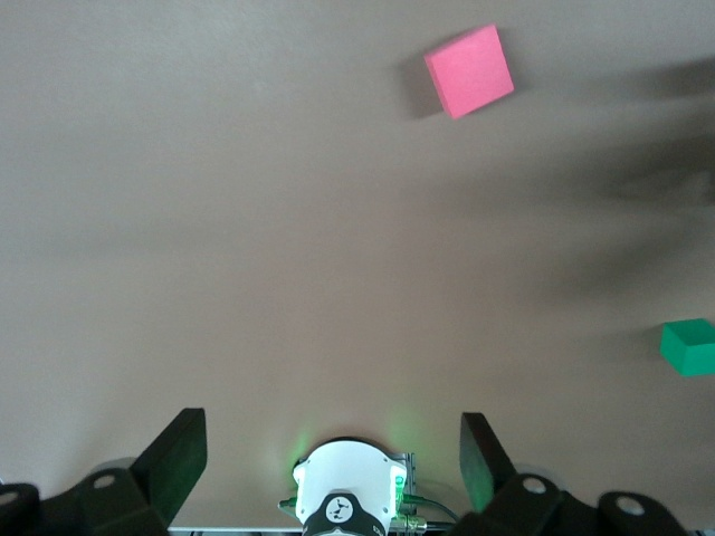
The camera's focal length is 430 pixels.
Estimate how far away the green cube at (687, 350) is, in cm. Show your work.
Physical span ≈ 7.0 cm
Edge pixels: (687, 321), (687, 375)
Apparent span = 375 - 321 = 54 px
Depth = focal length · physical span / apparent span = 430 · 7.0 / 54 = 55.7 cm
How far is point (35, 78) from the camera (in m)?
0.460
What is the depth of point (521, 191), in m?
0.494
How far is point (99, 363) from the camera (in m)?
0.645
